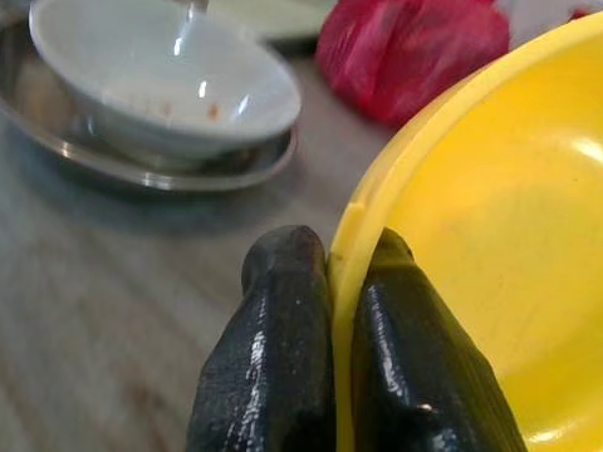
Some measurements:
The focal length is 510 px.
How much greater is the camera distance to the spot at pixel 179,63 than to the spot at pixel 42,249? Give it in metres. Approximately 0.087 meters
closer one? the spot at pixel 539,237 / the spot at pixel 387,58 The spot at pixel 539,237
How far back from the lens is the spot at pixel 542,271? Give it in metres. Approximately 0.134 meters
Tell me the distance from the viewpoint to the spot at pixel 176,227. Give it in metres. Approximately 0.269 meters
distance from camera to the spot at pixel 273,300? Give it in metres. Approximately 0.067 meters
I'd like to know the distance between the spot at pixel 176,227 and the spot at pixel 273,300. Give it in metres. Approximately 0.211 meters
Taking depth into account, what's the distance between the spot at pixel 387,58 and the spot at pixel 542,271? Give it in metres. Approximately 0.323 meters
